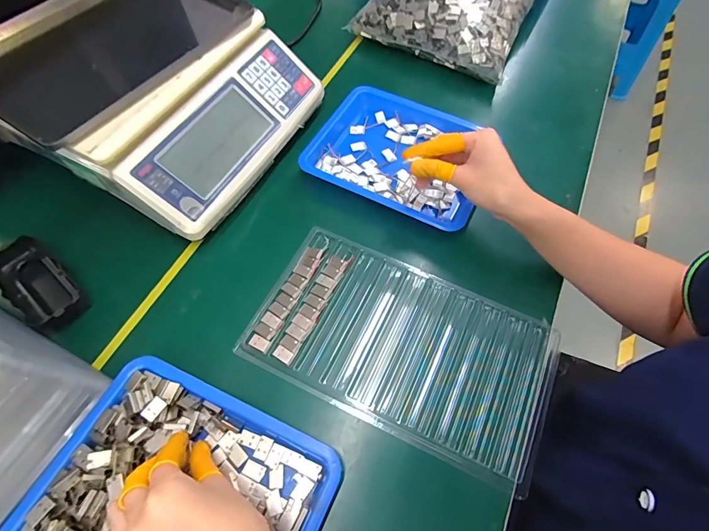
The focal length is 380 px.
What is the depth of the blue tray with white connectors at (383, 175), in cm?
49.0
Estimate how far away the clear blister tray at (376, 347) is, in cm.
38.4
